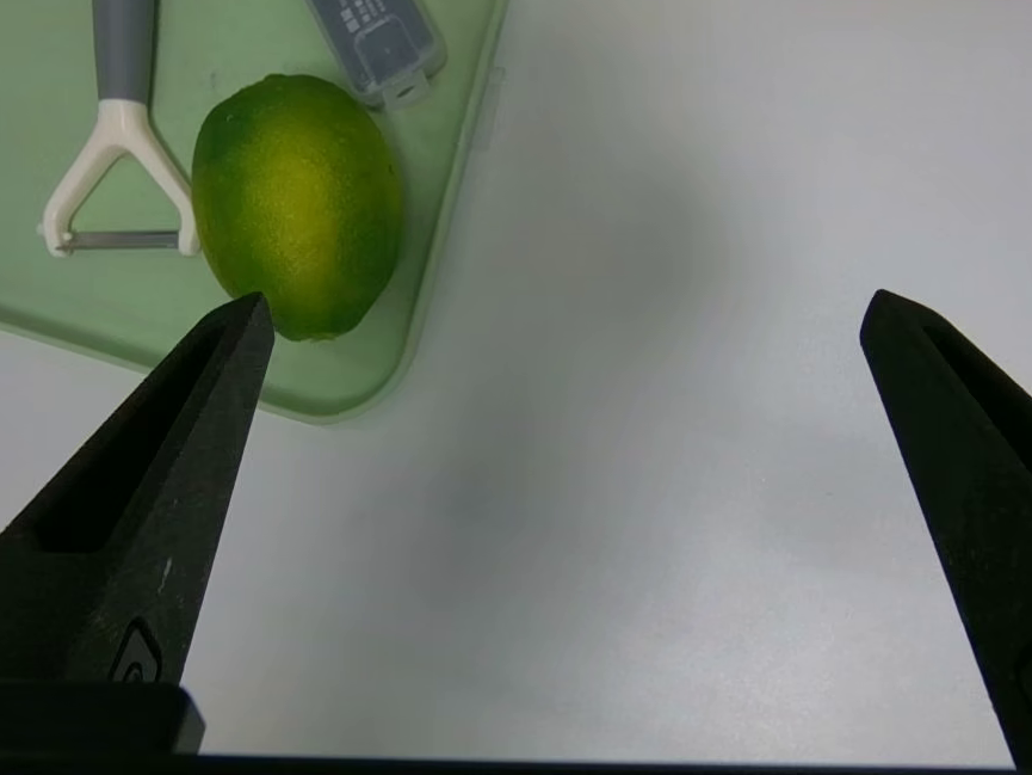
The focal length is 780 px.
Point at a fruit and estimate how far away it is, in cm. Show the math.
Location: (297, 185)
Opposite edges: (297, 75), (297, 339)
Apparent size = 339 − 75 = 264 px
Real size ≈ 8.1 cm
Depth = focal length × real size / apparent size = 780 × 8.1 / 264 = 23.9 cm
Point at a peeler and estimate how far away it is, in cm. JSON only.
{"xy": [123, 143], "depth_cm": 29.1}
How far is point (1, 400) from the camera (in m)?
0.31
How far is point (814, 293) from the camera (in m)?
0.26
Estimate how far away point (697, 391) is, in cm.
26.2
